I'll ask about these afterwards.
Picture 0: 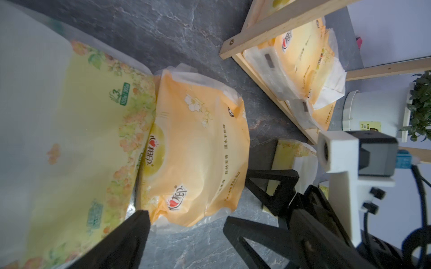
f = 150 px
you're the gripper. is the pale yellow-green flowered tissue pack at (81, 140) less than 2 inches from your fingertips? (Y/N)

N

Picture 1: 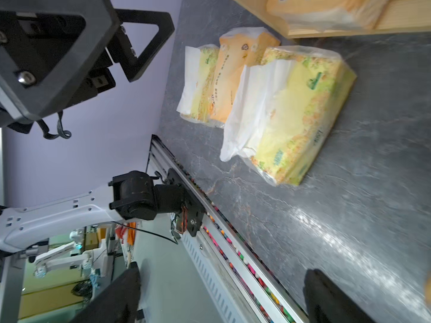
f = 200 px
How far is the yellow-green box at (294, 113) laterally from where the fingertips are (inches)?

right: 2.8

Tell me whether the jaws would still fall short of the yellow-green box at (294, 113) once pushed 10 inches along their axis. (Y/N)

N

